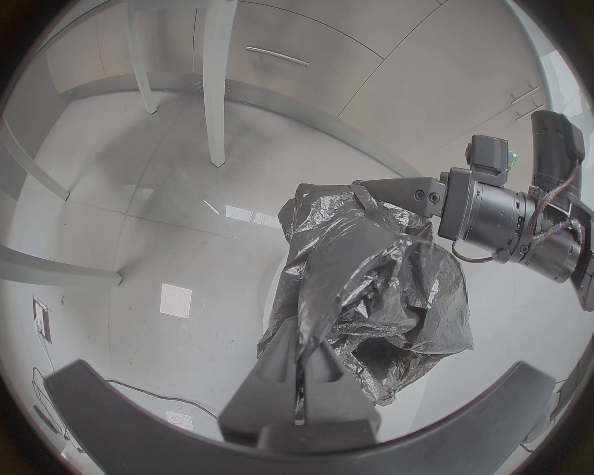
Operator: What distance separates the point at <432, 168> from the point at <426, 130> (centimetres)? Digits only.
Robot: 21.9
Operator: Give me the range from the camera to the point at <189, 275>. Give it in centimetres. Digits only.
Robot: 29.5
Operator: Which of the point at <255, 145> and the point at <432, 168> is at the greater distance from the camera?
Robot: point at <432, 168>
